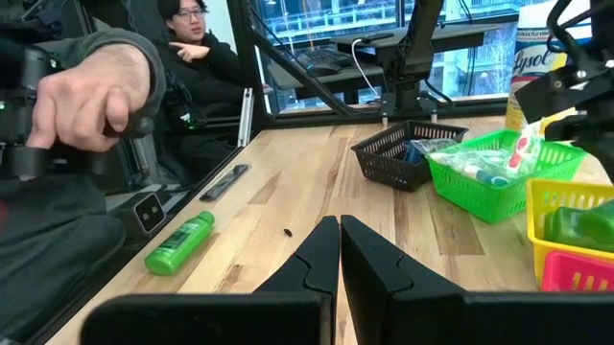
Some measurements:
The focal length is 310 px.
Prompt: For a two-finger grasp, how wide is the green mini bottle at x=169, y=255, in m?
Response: 0.033 m

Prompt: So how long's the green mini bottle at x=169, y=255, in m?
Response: 0.095 m

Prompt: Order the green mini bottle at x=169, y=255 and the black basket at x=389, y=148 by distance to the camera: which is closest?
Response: the green mini bottle

